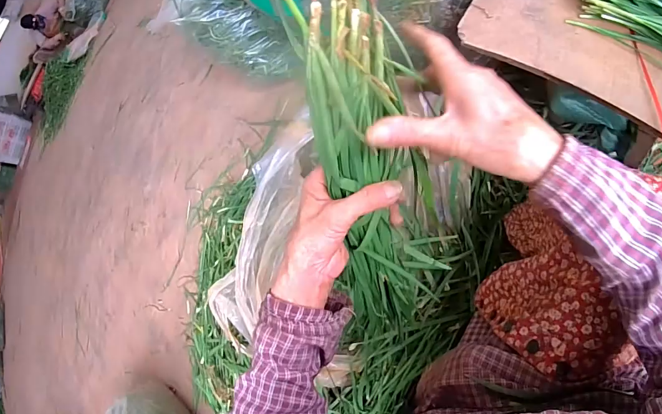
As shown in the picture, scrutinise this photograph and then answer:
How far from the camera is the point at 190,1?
901mm

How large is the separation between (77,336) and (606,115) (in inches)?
90.60

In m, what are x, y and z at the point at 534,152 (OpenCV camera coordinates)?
(0.123, -0.038, 0.210)

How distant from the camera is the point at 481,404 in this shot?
1.149 feet

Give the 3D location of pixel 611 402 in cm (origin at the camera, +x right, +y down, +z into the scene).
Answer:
(29.3, 19.0, 28.0)

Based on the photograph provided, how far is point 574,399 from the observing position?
0.299 metres

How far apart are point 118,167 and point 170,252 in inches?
29.71

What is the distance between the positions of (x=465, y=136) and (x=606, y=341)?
0.260m

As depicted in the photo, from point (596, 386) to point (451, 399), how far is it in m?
0.172

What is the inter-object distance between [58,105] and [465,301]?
149.84 inches

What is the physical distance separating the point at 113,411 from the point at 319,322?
3.228ft

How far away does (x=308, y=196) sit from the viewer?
327 mm

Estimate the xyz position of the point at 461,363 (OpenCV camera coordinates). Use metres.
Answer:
(0.142, 0.167, 0.374)

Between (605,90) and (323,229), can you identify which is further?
(605,90)

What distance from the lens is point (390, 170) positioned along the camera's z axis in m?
0.318

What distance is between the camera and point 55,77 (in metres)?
2.989

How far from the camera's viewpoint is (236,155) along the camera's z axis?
1229 millimetres

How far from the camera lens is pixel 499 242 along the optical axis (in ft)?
2.132

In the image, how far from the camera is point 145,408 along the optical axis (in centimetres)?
88.0
